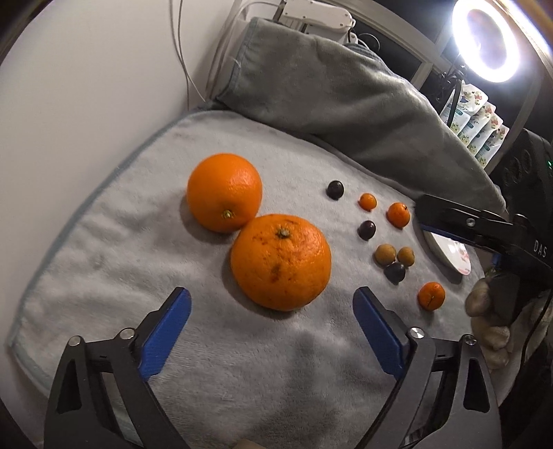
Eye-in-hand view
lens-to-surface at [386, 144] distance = 36 cm
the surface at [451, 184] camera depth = 37 cm
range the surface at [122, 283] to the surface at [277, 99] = 36 cm
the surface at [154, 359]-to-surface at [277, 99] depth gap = 27 cm
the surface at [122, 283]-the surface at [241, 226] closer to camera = the surface at [122, 283]
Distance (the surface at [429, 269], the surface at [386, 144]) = 25 cm
